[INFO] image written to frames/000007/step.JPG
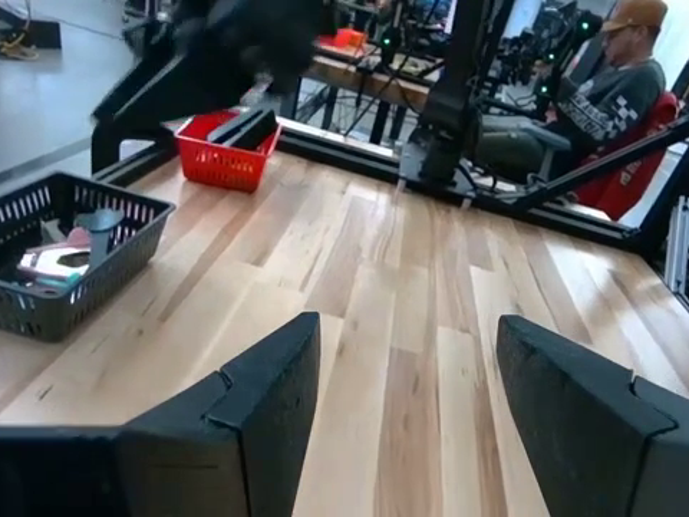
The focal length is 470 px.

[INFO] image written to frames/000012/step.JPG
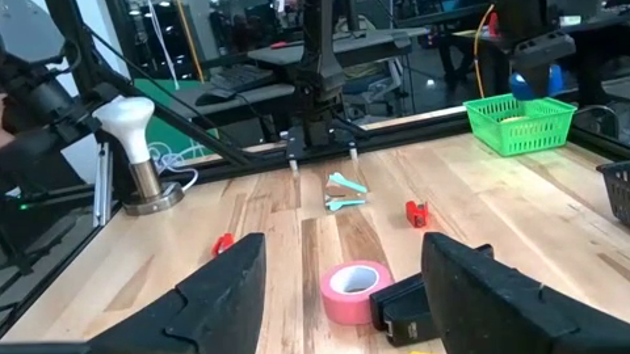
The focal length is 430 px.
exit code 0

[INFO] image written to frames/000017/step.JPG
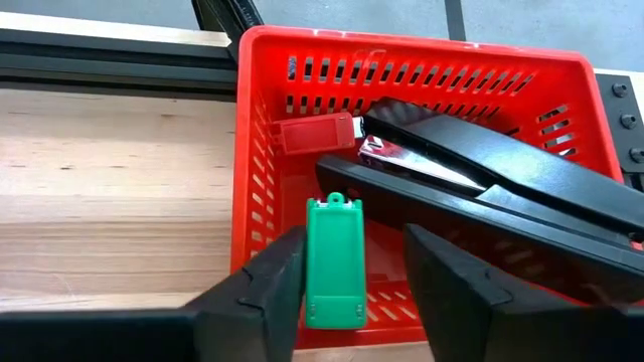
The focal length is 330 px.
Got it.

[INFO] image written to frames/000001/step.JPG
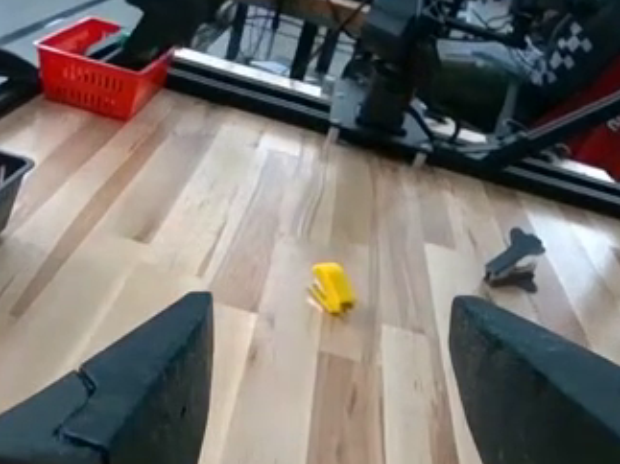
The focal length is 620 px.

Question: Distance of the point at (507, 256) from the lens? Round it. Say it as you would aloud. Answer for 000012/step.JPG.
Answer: forty centimetres

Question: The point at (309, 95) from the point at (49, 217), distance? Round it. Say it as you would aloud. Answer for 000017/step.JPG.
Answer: thirteen centimetres

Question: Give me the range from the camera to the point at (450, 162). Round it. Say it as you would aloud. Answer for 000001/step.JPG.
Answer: seventy-seven centimetres

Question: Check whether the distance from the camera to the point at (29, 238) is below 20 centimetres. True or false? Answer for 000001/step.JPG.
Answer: false

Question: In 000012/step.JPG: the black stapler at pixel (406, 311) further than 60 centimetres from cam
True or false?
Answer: false

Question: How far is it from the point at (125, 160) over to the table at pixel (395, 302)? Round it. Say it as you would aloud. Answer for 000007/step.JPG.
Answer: thirty-five centimetres

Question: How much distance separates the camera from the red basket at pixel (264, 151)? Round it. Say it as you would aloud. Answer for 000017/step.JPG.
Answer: thirteen centimetres

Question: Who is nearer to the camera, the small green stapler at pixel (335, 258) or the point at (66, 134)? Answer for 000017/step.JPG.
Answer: the small green stapler at pixel (335, 258)

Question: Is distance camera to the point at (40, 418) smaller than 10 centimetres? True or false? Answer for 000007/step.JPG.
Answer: false

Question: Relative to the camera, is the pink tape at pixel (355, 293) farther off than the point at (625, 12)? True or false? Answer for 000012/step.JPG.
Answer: false

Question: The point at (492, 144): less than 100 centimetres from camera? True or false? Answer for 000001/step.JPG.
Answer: true

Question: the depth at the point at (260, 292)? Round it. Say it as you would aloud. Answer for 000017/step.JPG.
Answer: six centimetres

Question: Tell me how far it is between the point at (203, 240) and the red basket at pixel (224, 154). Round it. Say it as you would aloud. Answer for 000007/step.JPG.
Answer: fourteen centimetres

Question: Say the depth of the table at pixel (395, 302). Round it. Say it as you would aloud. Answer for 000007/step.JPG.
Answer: forty-seven centimetres

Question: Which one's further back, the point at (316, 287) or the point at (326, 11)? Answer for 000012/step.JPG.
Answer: the point at (326, 11)

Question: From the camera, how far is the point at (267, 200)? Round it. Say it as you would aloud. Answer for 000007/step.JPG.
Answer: sixty centimetres

